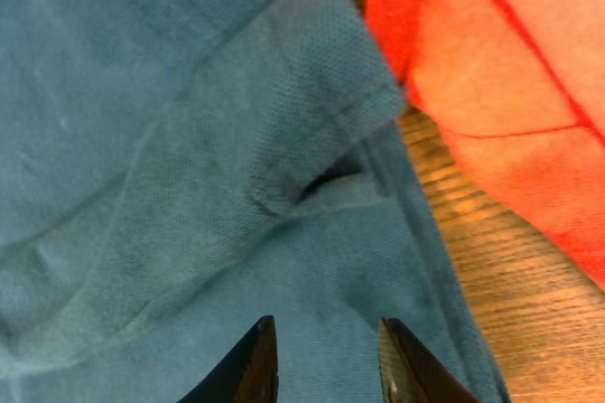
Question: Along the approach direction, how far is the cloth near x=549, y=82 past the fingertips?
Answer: 1.1 cm

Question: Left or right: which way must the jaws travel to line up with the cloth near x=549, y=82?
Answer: right

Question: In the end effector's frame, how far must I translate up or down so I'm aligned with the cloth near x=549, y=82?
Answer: 6.2 cm up

